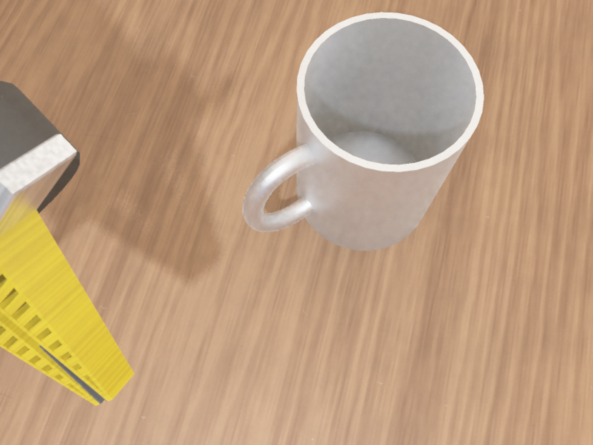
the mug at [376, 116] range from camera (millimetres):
323
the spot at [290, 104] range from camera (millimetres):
352
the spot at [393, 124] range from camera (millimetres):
324
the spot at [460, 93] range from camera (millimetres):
253
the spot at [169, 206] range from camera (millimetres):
327
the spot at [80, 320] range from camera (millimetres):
156
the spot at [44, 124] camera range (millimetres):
156
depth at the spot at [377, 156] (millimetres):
335
